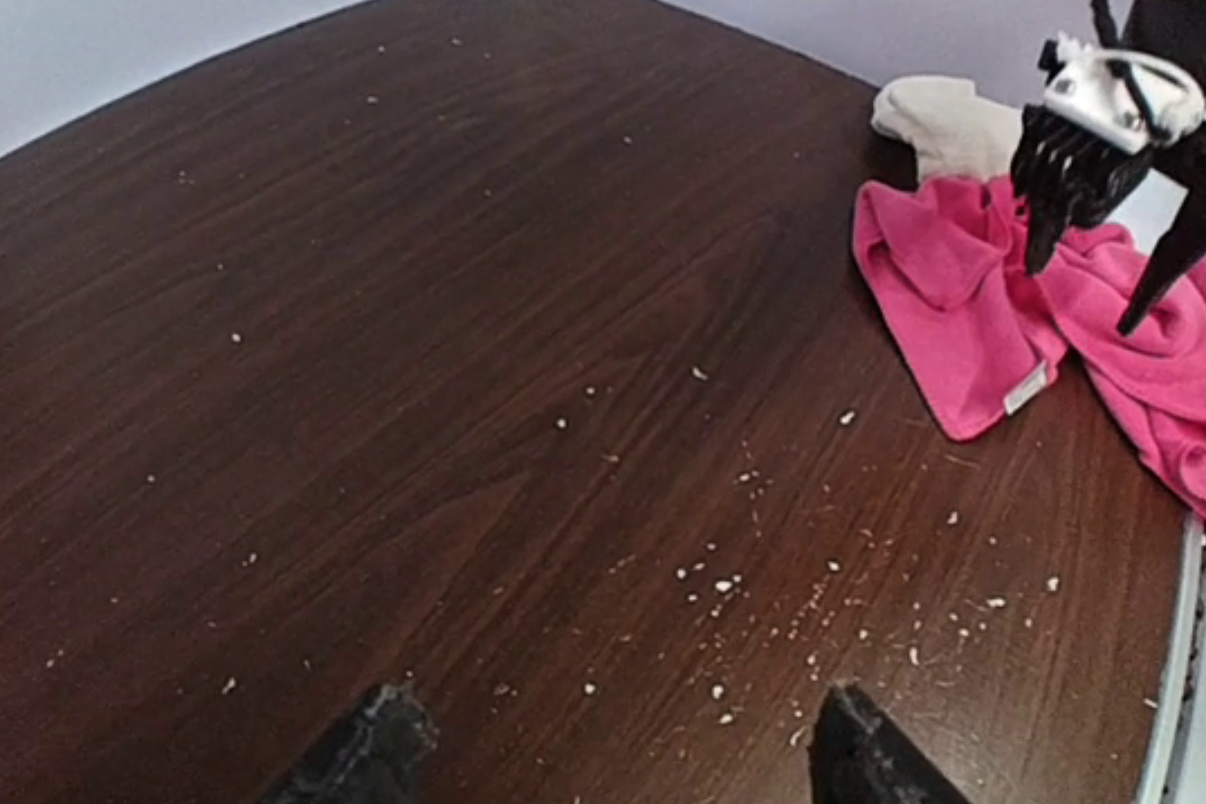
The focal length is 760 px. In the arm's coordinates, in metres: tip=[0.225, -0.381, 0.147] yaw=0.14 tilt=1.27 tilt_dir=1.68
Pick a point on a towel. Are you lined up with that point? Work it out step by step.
Towel: at (984, 331)
Going straight down, the gripper lands: below the picture
Gap right in the picture ≈ 0.206 m
Gap up in the picture ≈ 0.236 m
Picture right, in the arm's axes = (cos(yaw), sin(yaw)) = (cos(0.14), sin(0.14)) = (0.990, 0.140)
Picture up, in the arm's axes = (-sin(yaw), cos(yaw)) = (-0.140, 0.990)
Move = gap right · picture right + gap up · picture up = 0.206 · (0.990, 0.140) + 0.236 · (-0.140, 0.990) = (0.171, 0.262) m
Goal = tip + move = (0.225, -0.381) + (0.171, 0.262) = (0.396, -0.119) m
Distance to move = √(0.171² + 0.262²) = 0.313 m
Lined up (within 0.02 m)? 0.313 ≥ 0.02, so no
